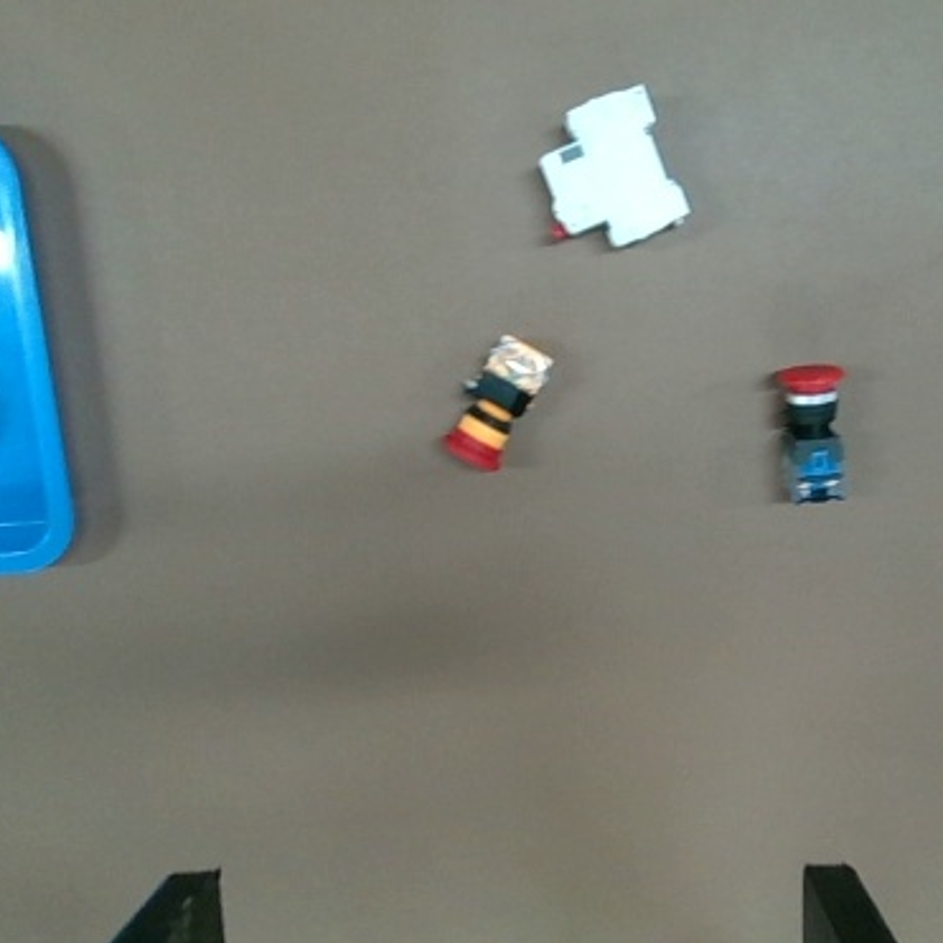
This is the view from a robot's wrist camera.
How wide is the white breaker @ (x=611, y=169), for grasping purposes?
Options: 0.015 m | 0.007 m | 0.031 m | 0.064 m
0.064 m
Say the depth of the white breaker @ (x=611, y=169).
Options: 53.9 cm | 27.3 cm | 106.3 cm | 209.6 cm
53.9 cm
